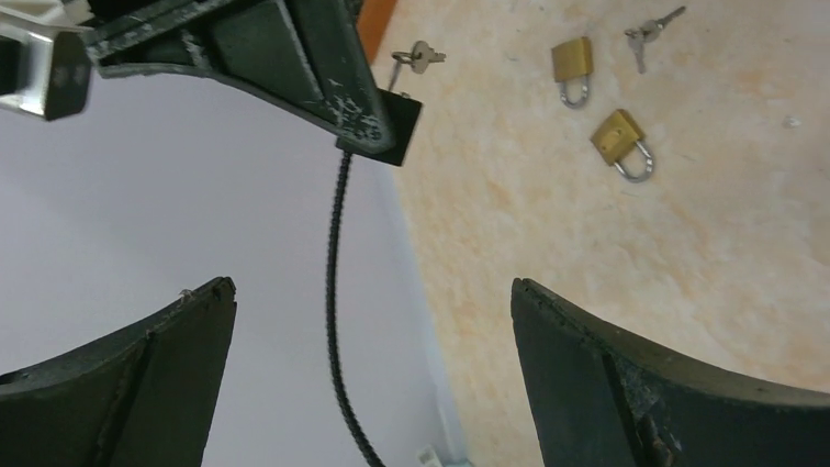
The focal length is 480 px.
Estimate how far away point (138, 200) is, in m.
0.686
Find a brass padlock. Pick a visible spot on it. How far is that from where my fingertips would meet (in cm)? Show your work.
Where the fingertips would meet: at (372, 292), depth ≈ 14.9 cm
Brass padlock: at (618, 136), depth ≈ 38.2 cm
Ahead = object depth - fingertip depth = 38.2 - 14.9 = 23.3 cm
Right of the fingertips ≈ 19.9 cm
Down from the fingertips ≈ -9.5 cm
Distance = √(ahead² + right² + down²) = √(23.3² + 19.9² + (-9.5)²) = 32.1 cm
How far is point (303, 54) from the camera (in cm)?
18.8
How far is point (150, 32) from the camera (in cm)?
17.3
